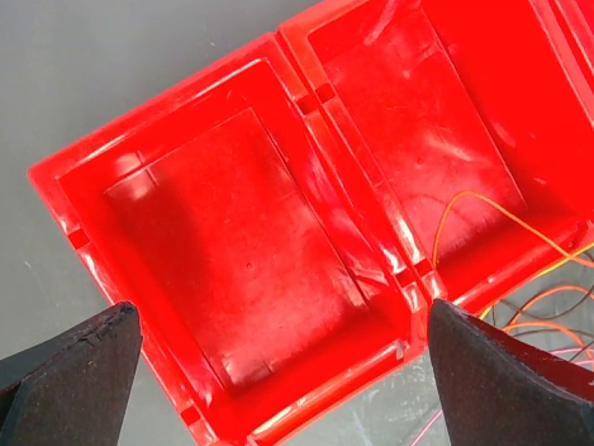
<question>How far off is the spot at <446, 393> from the spot at <324, 317> (cm)?</question>
<answer>17 cm</answer>
<question>Point to any tray.</question>
<answer><236, 237></answer>
<question>Tell me how far into the scene the spot at <372, 191> sits, measured from the camera. (Unit: cm)</question>
<answer>22 cm</answer>
